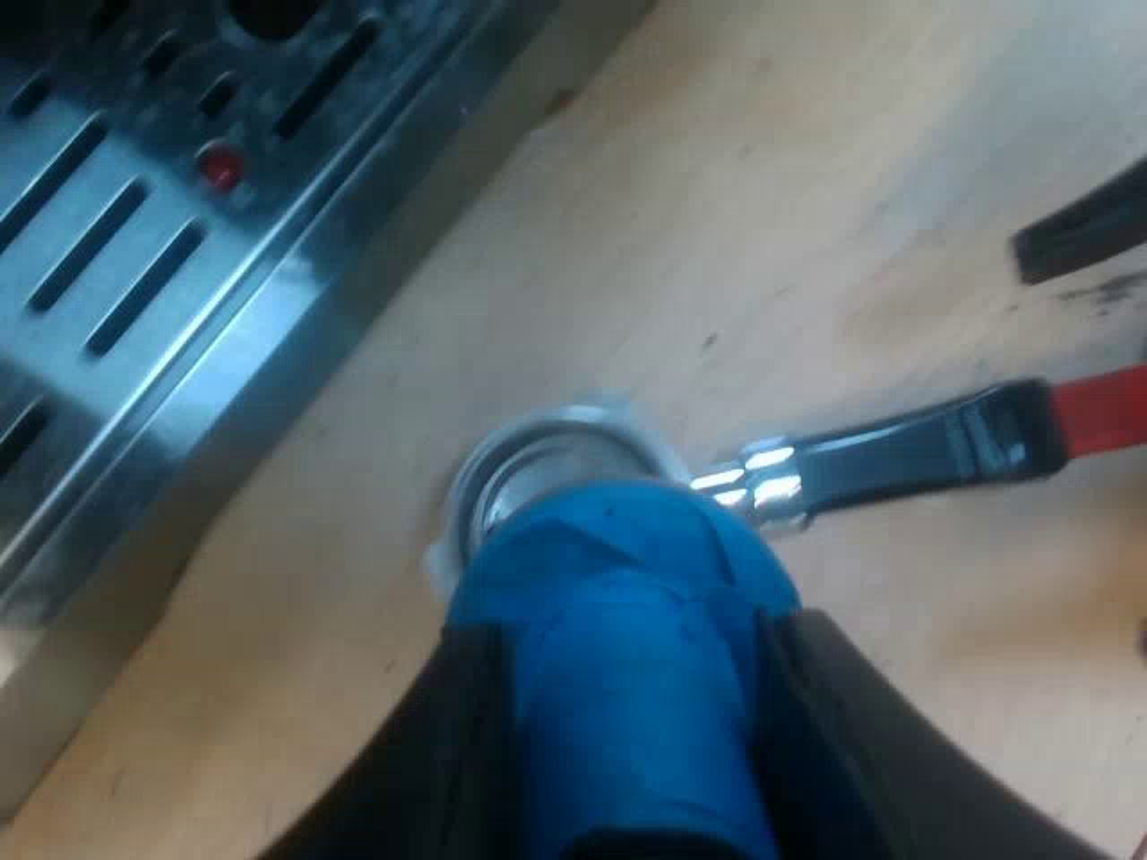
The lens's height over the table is 290 millimetres.
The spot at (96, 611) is 43 millimetres above the table.
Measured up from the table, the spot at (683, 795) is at 197 millimetres.
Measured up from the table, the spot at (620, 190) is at 0 millimetres.
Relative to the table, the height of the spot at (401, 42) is 56 millimetres.
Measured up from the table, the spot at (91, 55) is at 56 millimetres.
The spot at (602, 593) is 165 millimetres above the table.
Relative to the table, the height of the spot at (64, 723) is 24 millimetres.
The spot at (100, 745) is 0 millimetres above the table.
